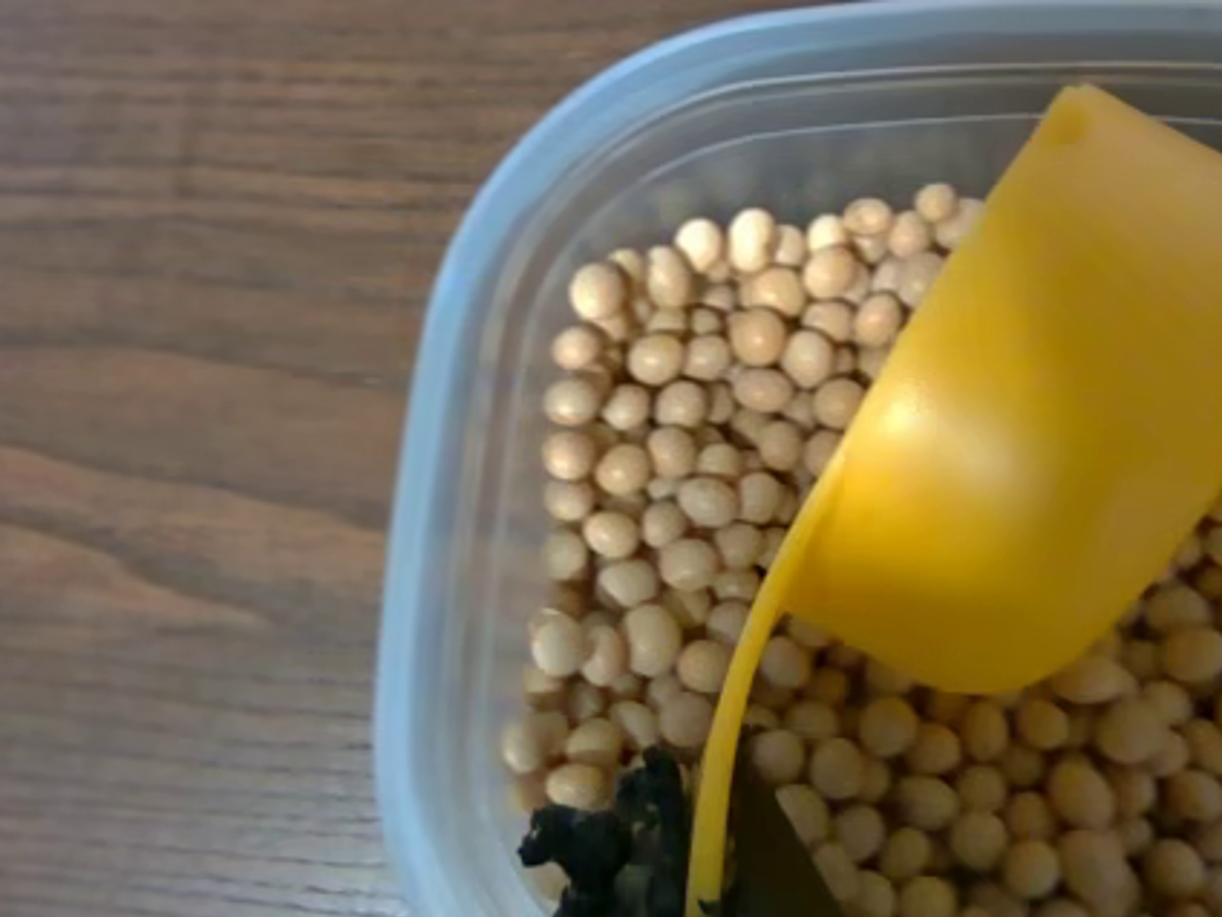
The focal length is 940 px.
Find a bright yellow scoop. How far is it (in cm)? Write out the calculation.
Position in the image: (1085, 370)
Edges: (837, 452), (1109, 626)
Apparent size = √((1109 − 837)² + (626 − 452)²) = 323 px
Actual size ≈ 3.2 cm
Distance from the camera = focal length × actual size / apparent size = 940 × 3.2 / 323 = 9.3 cm
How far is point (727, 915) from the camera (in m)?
0.07
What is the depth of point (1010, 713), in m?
0.11
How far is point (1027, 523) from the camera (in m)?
0.09
